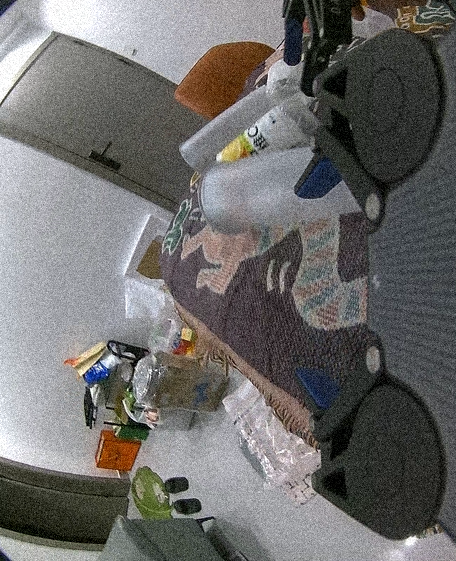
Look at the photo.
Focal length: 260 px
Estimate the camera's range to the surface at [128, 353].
163.9 cm

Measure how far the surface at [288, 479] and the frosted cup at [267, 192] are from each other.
55.8 cm

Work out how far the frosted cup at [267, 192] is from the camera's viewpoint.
20.3 cm

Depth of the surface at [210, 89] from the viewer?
74.3 cm

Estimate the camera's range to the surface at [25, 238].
124.9 cm

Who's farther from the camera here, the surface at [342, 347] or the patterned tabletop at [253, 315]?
the patterned tabletop at [253, 315]

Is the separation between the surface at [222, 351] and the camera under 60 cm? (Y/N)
Y

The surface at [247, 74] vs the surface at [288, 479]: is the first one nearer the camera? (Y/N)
N

